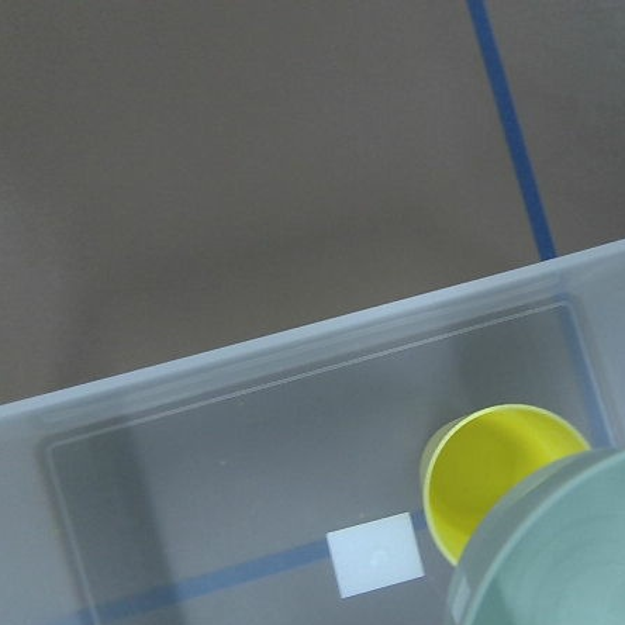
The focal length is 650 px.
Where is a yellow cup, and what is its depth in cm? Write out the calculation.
Pixel: (490, 449)
Opposite edges: (425, 515), (545, 411)
Size in the image = sqrt((545 - 425)^2 + (515 - 411)^2) = 159 px
True size ≈ 8.1 cm
Depth = focal length * true size / size in the image = 650 * 8.1 / 159 = 33.1 cm
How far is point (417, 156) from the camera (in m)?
0.366
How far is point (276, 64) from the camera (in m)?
0.359
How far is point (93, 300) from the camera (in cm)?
33.8
